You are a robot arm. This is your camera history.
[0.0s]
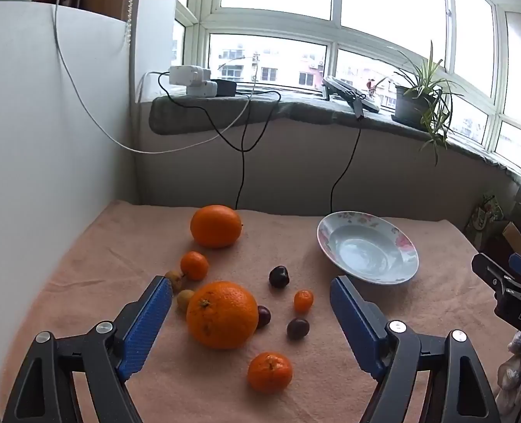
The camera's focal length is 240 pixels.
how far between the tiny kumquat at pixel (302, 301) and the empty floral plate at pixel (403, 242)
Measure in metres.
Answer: 0.226 m
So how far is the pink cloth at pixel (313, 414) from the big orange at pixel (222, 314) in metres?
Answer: 0.135 m
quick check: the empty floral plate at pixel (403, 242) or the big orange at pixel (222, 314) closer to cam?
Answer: the big orange
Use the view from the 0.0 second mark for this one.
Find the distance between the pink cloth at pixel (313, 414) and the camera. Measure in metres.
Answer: 0.156 m
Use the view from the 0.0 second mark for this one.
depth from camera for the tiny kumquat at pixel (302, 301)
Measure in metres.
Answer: 0.261 m
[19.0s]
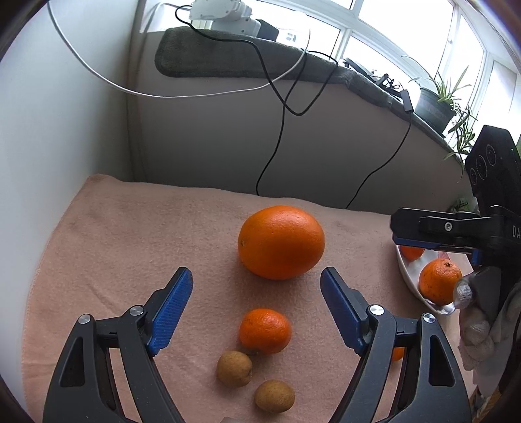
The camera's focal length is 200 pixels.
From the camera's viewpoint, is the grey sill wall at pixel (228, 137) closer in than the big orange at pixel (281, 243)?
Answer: no
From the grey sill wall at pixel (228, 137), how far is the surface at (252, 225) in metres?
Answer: 0.228 m
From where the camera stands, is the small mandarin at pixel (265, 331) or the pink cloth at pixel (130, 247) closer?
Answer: the small mandarin
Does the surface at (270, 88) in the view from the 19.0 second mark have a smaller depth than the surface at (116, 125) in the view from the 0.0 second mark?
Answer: yes
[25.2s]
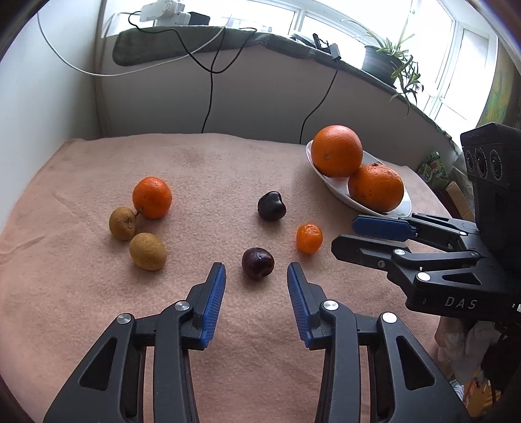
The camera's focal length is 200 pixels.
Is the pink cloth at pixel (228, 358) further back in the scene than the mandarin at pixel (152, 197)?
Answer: no
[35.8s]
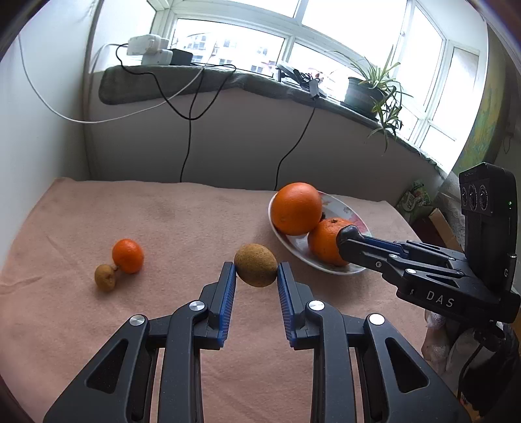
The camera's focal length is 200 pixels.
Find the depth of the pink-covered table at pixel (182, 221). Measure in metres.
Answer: 0.256 m
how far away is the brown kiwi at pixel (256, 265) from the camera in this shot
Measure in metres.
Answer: 0.116 m
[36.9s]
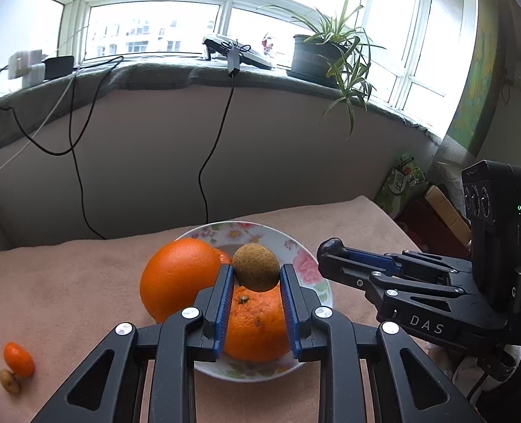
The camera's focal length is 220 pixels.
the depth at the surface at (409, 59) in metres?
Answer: 1.254 m
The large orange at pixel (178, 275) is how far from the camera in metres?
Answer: 0.142 m
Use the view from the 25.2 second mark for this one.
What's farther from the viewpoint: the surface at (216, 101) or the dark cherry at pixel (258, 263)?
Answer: the surface at (216, 101)
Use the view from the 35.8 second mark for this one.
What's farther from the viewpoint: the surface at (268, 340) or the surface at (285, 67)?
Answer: the surface at (285, 67)
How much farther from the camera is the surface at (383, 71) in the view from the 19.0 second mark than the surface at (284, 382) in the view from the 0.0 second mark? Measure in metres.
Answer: 0.640 m
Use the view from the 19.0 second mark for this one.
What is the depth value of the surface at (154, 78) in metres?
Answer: 0.231 m
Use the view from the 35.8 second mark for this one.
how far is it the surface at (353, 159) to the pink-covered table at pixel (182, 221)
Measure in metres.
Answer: 0.534 m
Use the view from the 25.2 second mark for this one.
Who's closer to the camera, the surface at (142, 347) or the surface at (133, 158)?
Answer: the surface at (142, 347)
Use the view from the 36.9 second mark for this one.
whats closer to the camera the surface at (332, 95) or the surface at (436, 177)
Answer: the surface at (332, 95)
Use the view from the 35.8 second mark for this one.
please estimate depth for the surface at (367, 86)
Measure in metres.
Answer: 0.447 m
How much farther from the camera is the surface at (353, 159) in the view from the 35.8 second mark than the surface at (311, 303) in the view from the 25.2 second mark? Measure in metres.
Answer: 0.476 m
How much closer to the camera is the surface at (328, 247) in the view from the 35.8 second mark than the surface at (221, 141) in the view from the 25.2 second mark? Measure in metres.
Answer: 0.052 m
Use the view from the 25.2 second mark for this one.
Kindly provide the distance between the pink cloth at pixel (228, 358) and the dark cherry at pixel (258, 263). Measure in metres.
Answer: 0.070 m
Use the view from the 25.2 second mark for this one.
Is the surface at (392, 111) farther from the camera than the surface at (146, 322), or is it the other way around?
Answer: the surface at (392, 111)
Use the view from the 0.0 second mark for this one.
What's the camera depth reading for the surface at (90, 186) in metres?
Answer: 0.344 m
